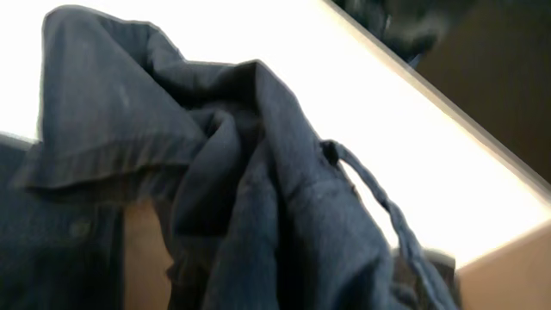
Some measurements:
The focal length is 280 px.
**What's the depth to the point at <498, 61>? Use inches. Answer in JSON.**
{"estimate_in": 23}

